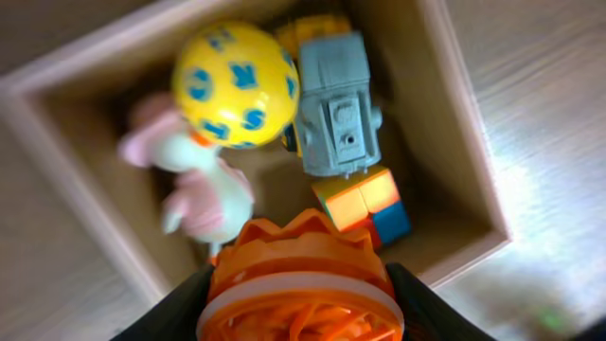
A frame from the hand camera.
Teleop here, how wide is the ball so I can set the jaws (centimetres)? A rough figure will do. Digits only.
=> 6
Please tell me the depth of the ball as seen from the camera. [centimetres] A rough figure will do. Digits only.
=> 14
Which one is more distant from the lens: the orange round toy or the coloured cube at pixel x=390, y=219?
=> coloured cube
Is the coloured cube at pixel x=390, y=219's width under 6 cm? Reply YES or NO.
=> YES
